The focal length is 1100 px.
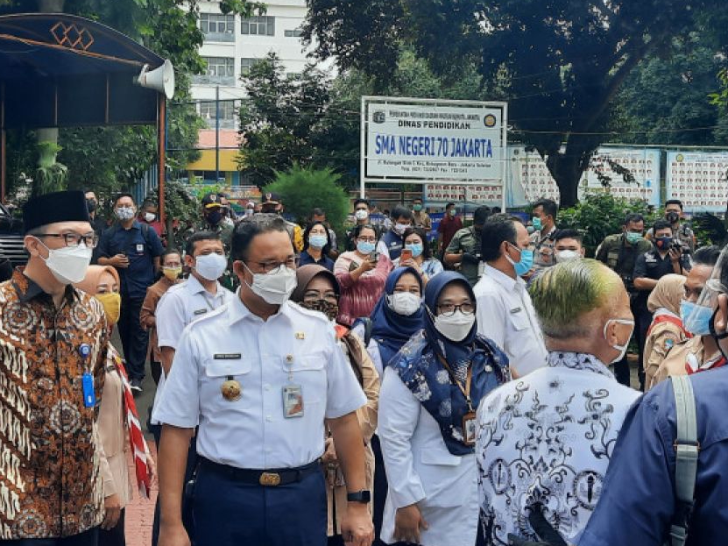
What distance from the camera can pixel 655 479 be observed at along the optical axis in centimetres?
222

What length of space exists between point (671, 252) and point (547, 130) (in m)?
17.4

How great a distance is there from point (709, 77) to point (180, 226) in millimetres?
27439

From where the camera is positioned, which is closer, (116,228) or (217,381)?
(217,381)

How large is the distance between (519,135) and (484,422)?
2678cm

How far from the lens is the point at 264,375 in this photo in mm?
4099

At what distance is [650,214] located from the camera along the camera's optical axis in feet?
73.0

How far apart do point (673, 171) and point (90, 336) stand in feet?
90.8

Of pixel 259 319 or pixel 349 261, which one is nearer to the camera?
pixel 259 319

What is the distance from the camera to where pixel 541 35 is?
2726cm

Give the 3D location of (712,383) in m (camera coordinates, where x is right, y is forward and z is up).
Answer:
(0.71, 2.25, -0.23)

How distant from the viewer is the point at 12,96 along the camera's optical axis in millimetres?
16126

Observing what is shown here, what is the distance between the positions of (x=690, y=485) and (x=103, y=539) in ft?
10.5

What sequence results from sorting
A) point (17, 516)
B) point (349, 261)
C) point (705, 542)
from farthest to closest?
point (349, 261) > point (17, 516) > point (705, 542)

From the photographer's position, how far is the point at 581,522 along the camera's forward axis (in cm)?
293

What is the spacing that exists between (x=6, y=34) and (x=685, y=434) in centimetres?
1100

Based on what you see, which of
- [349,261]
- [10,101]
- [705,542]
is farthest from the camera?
[10,101]

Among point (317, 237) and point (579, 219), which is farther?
point (579, 219)

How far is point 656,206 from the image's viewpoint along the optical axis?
3075 centimetres

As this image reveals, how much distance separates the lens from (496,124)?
21862mm

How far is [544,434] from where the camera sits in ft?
9.98

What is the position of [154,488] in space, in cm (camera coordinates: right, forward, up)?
(-150, 782, -154)

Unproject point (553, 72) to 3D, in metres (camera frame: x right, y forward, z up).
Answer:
(4.87, 28.34, 5.17)
